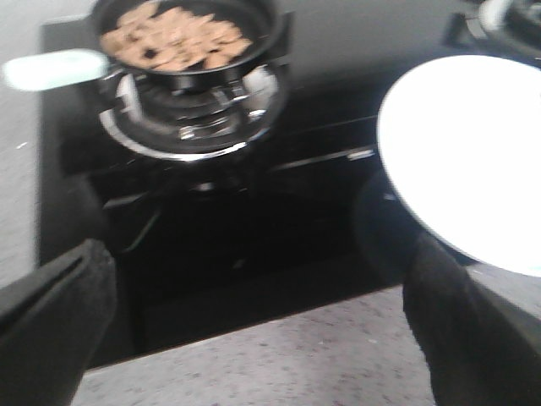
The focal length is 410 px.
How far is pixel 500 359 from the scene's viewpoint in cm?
6.9

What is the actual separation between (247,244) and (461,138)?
0.20 meters

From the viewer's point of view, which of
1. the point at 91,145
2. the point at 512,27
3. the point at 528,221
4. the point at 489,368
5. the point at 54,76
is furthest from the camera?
the point at 512,27

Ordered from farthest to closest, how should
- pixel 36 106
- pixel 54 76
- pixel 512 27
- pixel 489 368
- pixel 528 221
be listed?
pixel 512 27 > pixel 36 106 > pixel 528 221 > pixel 54 76 > pixel 489 368

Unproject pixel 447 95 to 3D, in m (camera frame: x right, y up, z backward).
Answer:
(0.149, 0.075, -0.352)

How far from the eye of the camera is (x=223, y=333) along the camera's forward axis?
0.938 feet

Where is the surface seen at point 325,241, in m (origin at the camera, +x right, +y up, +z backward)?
(0.043, -0.045, -0.327)

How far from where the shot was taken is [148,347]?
27.8 centimetres

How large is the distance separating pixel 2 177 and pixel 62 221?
3.18 inches

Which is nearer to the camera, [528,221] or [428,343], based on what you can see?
[428,343]

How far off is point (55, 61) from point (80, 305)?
244 millimetres

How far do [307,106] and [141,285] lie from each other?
23.0 cm

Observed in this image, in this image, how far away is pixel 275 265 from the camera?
31.4cm

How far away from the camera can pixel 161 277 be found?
30.7cm

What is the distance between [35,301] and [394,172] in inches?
10.54

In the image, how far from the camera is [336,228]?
33.4cm

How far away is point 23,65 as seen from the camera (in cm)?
26.5

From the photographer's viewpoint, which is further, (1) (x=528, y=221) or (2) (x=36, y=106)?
(2) (x=36, y=106)

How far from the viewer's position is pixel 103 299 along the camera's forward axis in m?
0.09

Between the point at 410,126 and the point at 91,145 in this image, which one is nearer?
the point at 410,126

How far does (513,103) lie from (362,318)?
222 millimetres

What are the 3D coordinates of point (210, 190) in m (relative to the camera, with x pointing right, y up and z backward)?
(-0.052, -0.006, -0.354)

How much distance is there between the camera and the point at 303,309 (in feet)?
0.97
